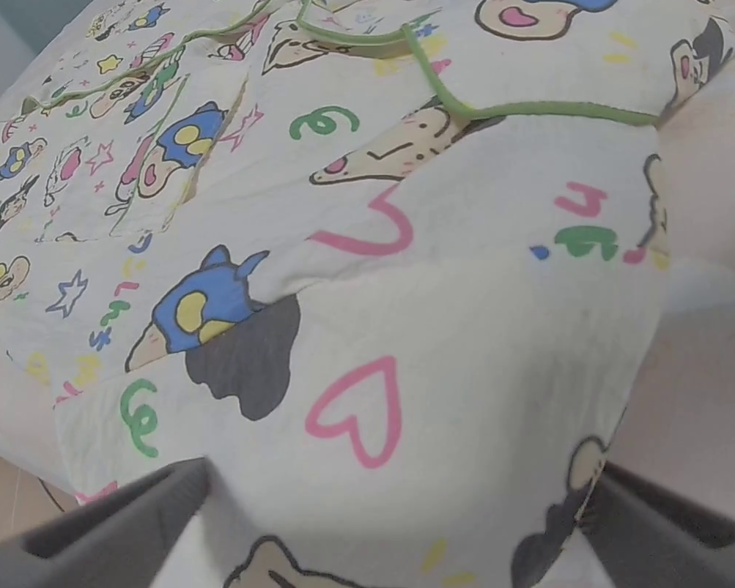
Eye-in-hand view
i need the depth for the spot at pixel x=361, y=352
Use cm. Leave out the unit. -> 7
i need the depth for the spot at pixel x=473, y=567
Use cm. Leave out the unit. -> 6
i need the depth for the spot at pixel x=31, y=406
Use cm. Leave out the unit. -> 12
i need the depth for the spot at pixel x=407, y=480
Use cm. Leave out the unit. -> 7
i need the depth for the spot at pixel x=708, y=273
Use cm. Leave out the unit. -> 7
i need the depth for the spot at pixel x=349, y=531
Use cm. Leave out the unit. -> 7
